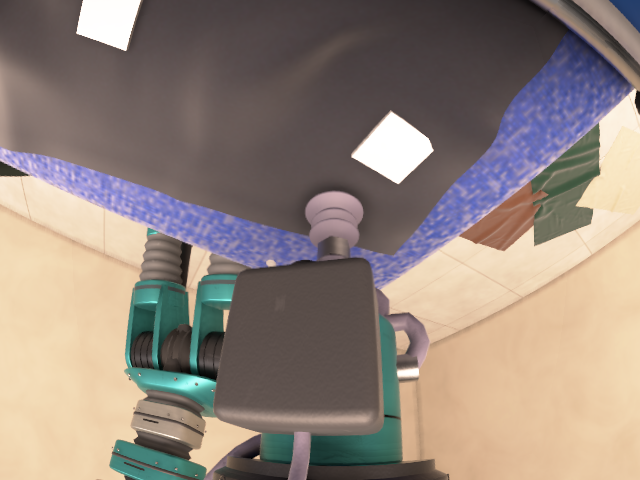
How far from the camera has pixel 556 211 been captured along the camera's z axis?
126.2 cm

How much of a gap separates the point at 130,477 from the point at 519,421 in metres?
2.166

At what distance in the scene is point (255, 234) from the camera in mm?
161

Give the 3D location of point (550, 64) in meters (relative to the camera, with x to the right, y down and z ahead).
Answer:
(0.085, -0.064, 0.081)

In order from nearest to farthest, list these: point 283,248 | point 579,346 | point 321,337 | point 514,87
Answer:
point 321,337, point 514,87, point 283,248, point 579,346

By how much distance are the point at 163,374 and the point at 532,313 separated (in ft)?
7.271

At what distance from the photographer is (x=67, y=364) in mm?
1211

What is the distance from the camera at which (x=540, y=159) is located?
11.4 centimetres

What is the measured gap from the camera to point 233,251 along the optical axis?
0.568ft

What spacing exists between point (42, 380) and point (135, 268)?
0.918m

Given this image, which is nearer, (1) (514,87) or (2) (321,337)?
(2) (321,337)

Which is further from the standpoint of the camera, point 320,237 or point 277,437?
point 320,237

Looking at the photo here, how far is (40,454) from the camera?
0.855 meters

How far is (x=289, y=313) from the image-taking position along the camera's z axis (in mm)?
61

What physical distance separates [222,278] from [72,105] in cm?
45.5

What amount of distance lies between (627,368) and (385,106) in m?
2.095

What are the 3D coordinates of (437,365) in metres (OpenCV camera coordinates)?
(0.981, 1.048, 2.368)

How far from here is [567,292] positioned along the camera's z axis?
5.282 feet

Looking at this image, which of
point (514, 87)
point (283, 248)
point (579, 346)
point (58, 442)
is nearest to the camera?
point (514, 87)

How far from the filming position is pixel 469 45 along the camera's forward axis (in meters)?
0.082

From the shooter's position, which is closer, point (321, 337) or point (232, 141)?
point (321, 337)

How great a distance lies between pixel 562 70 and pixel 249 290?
0.131m

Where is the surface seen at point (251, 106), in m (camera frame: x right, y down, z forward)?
(-0.024, -0.046, 0.100)
